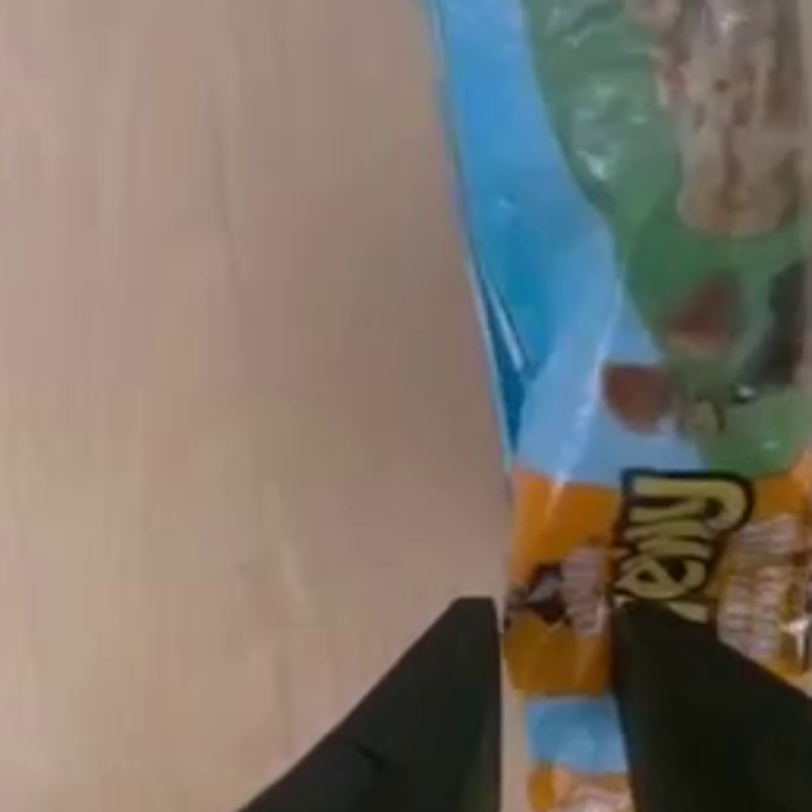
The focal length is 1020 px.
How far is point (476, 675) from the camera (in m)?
0.087
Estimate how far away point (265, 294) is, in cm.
11.6
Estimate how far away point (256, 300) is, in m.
0.116
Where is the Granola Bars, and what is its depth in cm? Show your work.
Position in the image: (656, 303)
Edge pixels: (495, 383), (805, 352)
Apparent span = √((805 - 495)² + (383 - 352)²) = 312 px
Actual span ≈ 2.9 cm
Depth = focal length × actual span / apparent span = 1020 × 2.9 / 312 = 9.5 cm
